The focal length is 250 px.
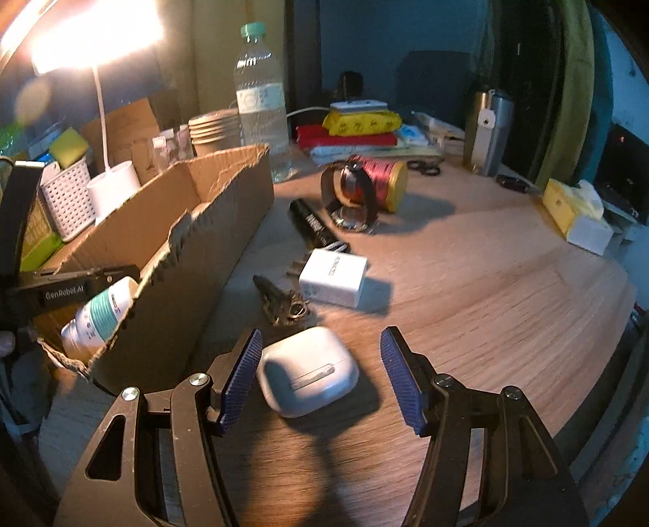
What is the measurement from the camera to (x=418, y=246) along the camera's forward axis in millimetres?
221

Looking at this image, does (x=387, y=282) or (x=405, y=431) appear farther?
(x=387, y=282)

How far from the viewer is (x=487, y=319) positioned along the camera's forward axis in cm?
15.5

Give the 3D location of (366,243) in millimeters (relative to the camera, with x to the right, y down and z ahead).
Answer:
(41, -20, 227)

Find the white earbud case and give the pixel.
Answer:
(308, 371)

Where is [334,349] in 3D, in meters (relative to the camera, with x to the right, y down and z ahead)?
(0.007, 0.043, 0.124)

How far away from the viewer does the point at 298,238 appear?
0.778 feet

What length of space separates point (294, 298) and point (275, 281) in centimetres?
3.1

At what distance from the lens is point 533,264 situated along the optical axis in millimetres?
192

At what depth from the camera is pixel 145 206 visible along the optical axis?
211 mm

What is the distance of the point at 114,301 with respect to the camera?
11.8 cm

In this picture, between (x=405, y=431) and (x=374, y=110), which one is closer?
(x=405, y=431)

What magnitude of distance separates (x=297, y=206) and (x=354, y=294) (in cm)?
12.5

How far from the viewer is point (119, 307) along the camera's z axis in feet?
0.386

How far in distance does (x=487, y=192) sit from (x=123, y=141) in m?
0.591

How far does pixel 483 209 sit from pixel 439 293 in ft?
0.576

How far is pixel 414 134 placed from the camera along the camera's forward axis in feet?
1.427

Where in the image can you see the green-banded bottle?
(99,314)
